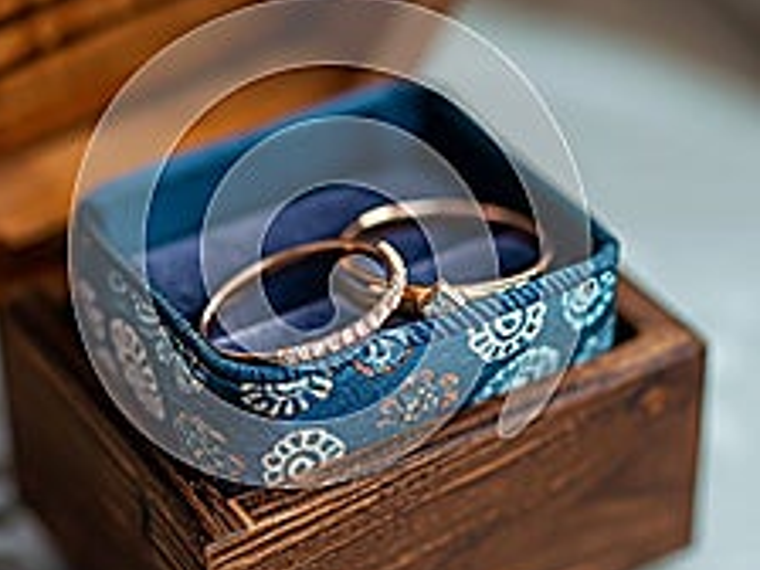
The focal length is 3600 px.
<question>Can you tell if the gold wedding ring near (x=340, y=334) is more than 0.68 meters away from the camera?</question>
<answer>nope</answer>
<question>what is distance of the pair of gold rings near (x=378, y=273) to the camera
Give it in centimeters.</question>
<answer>approximately 35.3 centimeters</answer>
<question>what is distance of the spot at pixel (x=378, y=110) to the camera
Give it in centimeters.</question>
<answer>approximately 37.5 centimeters</answer>
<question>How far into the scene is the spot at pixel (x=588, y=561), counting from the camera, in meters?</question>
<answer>approximately 0.367 meters</answer>
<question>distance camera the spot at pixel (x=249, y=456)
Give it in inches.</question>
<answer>approximately 13.3 inches</answer>
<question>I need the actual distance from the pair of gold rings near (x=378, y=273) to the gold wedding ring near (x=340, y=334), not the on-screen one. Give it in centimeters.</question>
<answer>approximately 1.3 centimeters</answer>
